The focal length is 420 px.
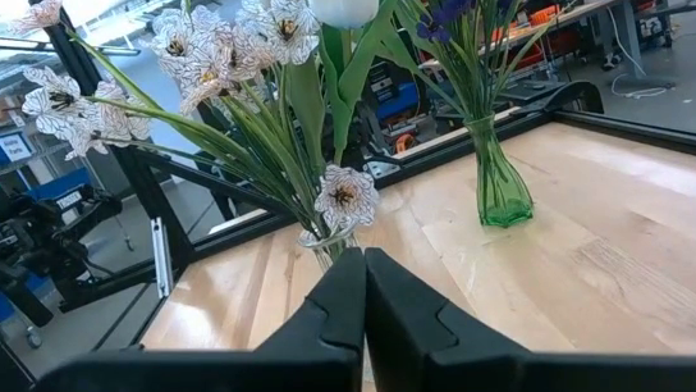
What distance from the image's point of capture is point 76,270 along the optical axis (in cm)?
79.2

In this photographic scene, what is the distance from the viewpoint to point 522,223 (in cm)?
48.0

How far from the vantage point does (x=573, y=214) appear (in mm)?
459

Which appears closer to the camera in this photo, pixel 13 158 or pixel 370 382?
pixel 370 382

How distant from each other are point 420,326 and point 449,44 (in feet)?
1.317

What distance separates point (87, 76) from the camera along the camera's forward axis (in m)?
0.665

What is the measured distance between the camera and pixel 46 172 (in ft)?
11.835

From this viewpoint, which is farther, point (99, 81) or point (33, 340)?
point (33, 340)

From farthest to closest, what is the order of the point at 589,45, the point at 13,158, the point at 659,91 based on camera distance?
the point at 589,45 → the point at 13,158 → the point at 659,91

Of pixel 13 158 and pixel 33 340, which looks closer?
pixel 33 340

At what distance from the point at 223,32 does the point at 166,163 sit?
0.600 m

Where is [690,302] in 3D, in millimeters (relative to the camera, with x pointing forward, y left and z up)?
(302, -240, -75)

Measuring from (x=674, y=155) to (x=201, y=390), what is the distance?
0.602m

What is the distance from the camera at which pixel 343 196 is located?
0.618ft

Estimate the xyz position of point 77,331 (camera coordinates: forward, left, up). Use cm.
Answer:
(292.4, 199.6, -99.5)

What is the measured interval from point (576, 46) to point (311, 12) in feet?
16.518

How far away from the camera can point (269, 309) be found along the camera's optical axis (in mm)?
509

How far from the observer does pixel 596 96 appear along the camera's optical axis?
74.3 cm

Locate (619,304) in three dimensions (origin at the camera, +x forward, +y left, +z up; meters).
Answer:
(0.323, -0.205, -0.082)

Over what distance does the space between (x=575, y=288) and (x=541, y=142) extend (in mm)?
387

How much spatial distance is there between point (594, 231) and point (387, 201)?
33.6cm

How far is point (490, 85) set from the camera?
44.0 centimetres

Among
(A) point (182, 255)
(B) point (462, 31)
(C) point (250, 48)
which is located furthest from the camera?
(A) point (182, 255)
